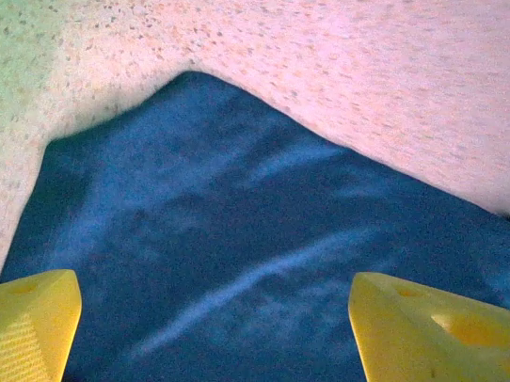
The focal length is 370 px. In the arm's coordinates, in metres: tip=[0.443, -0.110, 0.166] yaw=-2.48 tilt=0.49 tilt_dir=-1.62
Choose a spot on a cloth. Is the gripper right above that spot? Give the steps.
Cloth: pixel (215, 229)
Going straight down, the gripper lands at: (137, 184)
Offset right in the image ≈ 0.053 m
Offset up in the image ≈ -0.034 m
Image right, in the arm's axes = (cos(yaw), sin(yaw)) = (cos(-2.48), sin(-2.48)) = (-0.789, -0.614)
Image up, in the arm's axes = (-sin(yaw), cos(yaw)) = (0.614, -0.789)
Move = offset right × image right + offset up × image up = 0.053 × (-0.789, -0.614) + (-0.034) × (0.614, -0.789) = (-0.063, -0.006) m
Target = tip + move = (0.443, -0.110) + (-0.063, -0.006) = (0.380, -0.116) m
Length of the move = √((-0.063)² + (-0.006)²) = 0.063 m
Lined up (within 0.02 m)? 0.063 ≥ 0.02, so no
